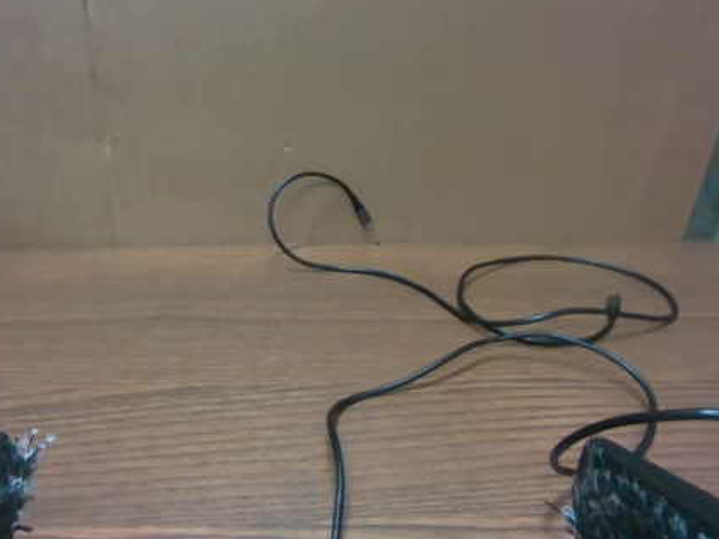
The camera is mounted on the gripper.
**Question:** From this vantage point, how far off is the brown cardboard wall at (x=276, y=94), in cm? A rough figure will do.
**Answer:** 57 cm

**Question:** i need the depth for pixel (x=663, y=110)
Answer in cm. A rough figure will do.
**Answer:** 62 cm

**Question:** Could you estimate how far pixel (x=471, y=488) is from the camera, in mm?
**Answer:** 333 mm

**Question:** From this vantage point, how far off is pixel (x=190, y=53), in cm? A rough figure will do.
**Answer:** 54 cm

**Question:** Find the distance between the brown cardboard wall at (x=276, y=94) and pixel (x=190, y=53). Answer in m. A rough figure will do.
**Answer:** 0.09 m

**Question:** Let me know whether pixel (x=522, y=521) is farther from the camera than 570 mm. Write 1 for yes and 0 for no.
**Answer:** 0

